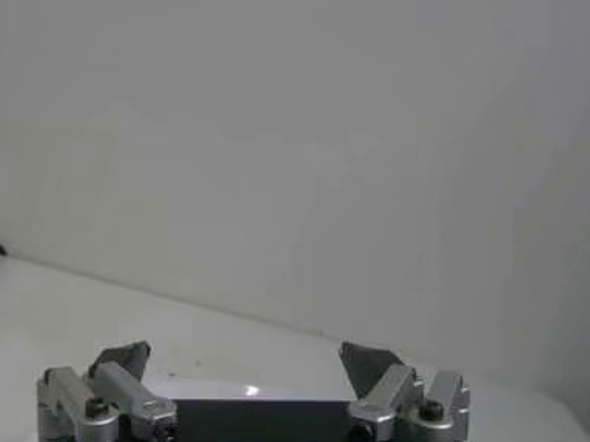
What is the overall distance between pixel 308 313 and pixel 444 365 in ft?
0.48

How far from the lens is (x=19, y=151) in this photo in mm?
537

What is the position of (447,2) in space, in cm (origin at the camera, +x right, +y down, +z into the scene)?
(13.2, -19.3, 47.1)

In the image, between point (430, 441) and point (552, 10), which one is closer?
point (430, 441)

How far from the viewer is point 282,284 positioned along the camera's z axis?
53.7 centimetres

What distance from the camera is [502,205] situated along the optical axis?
502 mm

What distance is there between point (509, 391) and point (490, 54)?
1.059 ft

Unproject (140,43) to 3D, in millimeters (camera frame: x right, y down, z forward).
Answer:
(-159, -183, 507)

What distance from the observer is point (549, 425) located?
1.583 feet

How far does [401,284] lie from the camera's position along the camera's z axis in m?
0.53

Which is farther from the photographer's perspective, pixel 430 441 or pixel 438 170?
pixel 438 170

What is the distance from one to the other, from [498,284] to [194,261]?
0.30 metres

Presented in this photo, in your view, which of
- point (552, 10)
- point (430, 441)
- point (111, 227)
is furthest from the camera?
point (111, 227)

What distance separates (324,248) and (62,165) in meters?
0.30

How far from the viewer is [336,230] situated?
0.52m

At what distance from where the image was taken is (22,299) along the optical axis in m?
0.47

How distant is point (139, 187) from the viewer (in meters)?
0.53

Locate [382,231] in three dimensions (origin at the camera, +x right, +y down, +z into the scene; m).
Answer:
(0.085, 0.011, 0.517)

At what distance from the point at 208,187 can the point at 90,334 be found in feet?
0.62

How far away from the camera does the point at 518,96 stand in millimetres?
482

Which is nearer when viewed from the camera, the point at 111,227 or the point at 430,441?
the point at 430,441

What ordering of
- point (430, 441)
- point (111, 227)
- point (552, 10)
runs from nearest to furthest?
point (430, 441) → point (552, 10) → point (111, 227)

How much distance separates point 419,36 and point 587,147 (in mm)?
177
